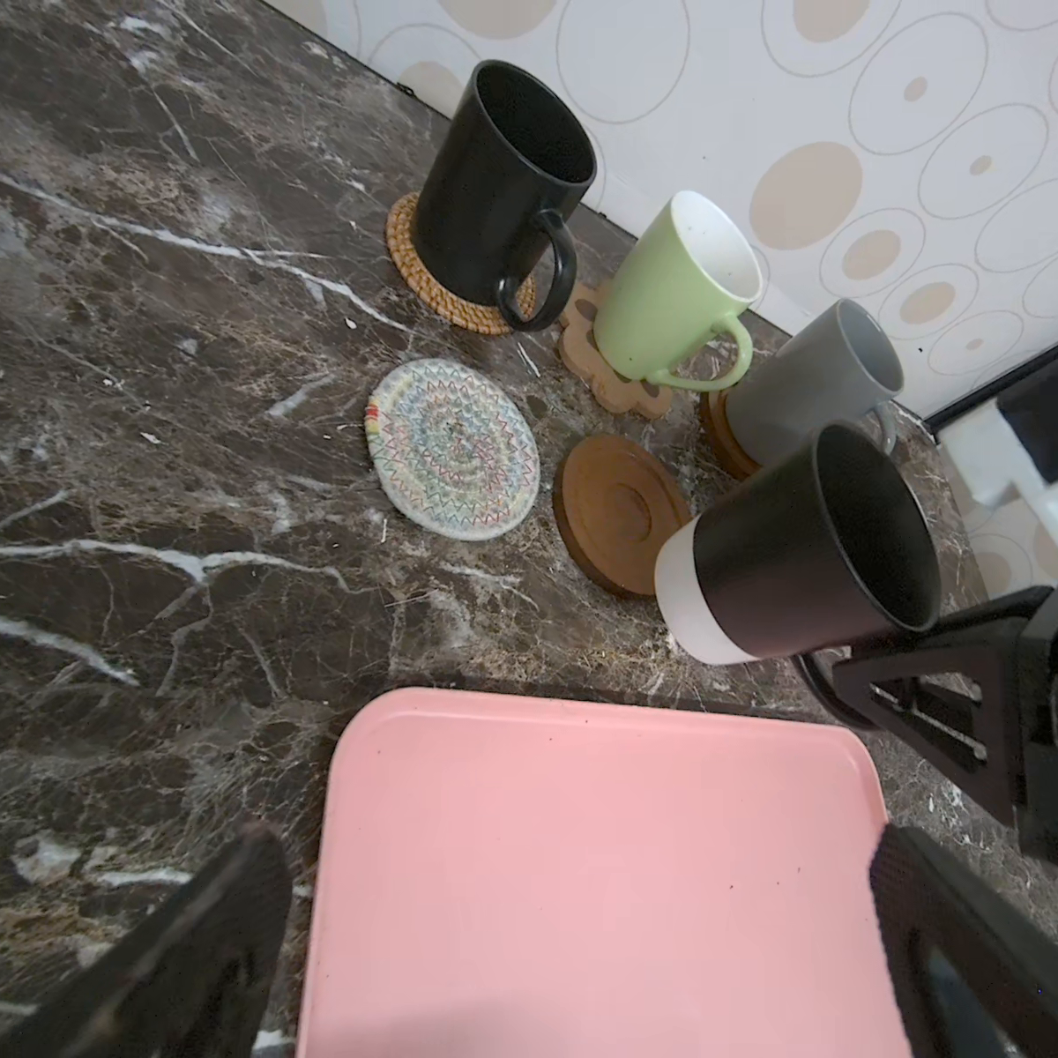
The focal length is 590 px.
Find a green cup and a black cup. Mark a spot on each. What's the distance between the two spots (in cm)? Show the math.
Green cup: pixel (678, 284), depth ≈ 37.6 cm
Black cup: pixel (797, 548), depth ≈ 22.7 cm
Offset across the image ≈ 15.4 cm
Depth offset = 37.6 − 22.7 = 14.9 cm
Straight-line distance = √(offset across the image² + depth offset²) = √(15.4² + 14.9²) = 21.4 cm
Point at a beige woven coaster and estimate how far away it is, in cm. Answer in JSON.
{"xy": [453, 447], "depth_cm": 33.6}
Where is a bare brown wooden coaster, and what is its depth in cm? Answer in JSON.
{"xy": [616, 513], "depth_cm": 39.0}
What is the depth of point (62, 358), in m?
0.247
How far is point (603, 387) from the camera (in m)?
0.434
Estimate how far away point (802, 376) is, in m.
0.449
